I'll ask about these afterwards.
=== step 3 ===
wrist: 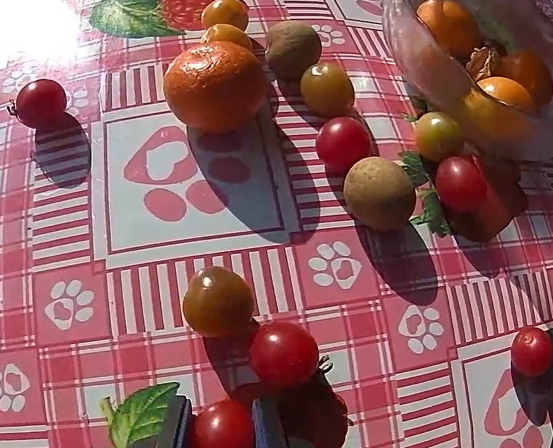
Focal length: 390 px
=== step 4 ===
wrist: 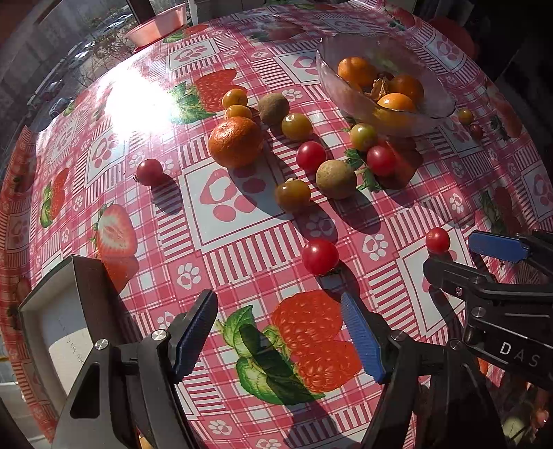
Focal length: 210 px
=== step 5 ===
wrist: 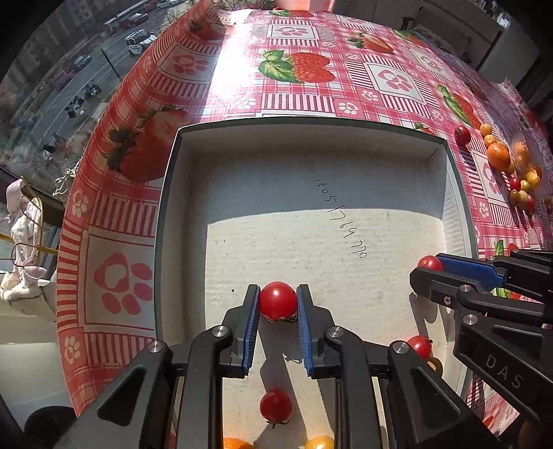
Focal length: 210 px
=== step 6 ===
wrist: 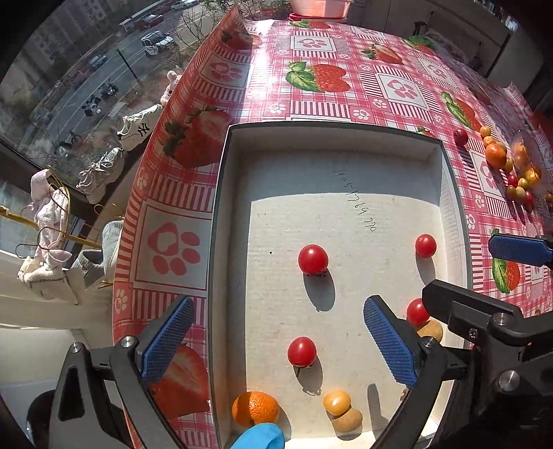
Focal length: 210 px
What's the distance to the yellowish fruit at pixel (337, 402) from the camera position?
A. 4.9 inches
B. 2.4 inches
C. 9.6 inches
A. 4.9 inches
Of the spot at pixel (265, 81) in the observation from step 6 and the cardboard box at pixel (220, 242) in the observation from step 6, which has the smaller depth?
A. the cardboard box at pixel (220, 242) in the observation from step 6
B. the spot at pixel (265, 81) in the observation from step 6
A. the cardboard box at pixel (220, 242) in the observation from step 6
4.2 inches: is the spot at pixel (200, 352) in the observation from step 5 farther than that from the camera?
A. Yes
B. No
B. No
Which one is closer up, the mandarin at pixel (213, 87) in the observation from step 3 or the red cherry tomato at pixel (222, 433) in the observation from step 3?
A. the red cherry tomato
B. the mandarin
A. the red cherry tomato
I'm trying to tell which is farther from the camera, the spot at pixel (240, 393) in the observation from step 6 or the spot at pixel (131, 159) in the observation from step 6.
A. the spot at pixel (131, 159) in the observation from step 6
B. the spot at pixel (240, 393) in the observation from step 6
A. the spot at pixel (131, 159) in the observation from step 6
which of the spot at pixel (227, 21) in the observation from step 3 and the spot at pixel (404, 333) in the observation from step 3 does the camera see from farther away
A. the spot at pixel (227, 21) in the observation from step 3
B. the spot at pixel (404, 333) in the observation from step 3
A. the spot at pixel (227, 21) in the observation from step 3
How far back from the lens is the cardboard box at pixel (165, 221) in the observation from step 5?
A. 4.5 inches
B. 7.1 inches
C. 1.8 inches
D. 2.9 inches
A. 4.5 inches
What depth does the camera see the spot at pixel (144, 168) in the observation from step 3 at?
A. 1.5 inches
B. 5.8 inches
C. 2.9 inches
B. 5.8 inches
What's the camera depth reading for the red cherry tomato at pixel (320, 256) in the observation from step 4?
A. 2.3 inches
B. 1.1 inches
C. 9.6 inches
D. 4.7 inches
D. 4.7 inches
